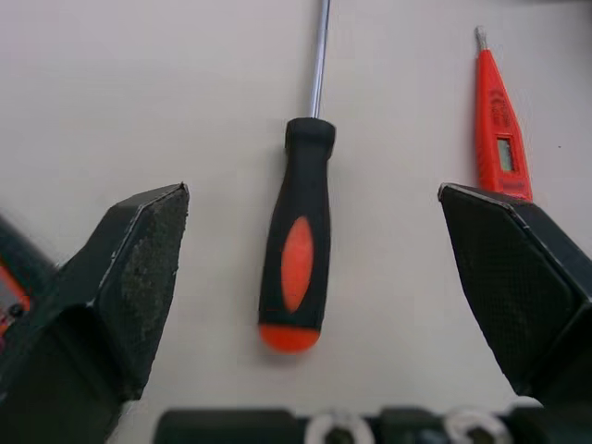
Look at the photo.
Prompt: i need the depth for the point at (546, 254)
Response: Roughly 60 mm from the viewpoint.

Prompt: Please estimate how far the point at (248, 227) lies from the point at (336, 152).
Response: 53 mm or so.

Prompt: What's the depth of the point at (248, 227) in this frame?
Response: 152 mm from the camera.

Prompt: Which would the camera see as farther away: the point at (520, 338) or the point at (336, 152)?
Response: I'd go with the point at (336, 152).

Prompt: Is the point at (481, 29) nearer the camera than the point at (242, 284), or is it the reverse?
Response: The point at (242, 284) is closer.

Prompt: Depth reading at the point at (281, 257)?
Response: Maybe 137 mm.

